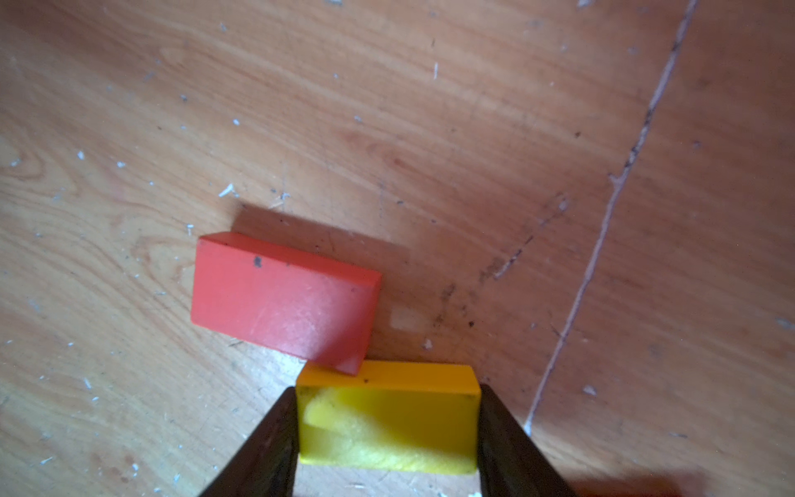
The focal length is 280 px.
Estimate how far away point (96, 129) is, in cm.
11.3
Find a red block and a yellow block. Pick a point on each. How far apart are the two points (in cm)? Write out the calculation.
Red block: pixel (284, 297), depth ≈ 9.0 cm
Yellow block: pixel (387, 417), depth ≈ 8.4 cm
Offset in the image plane ≈ 4.6 cm
Depth offset = 9.0 − 8.4 = 0.6 cm
Straight-line distance = √(offset in the image plane² + depth offset²) = √(4.6² + 0.6²) = 4.6 cm
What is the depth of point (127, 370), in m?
0.127
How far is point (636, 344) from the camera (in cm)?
9.1
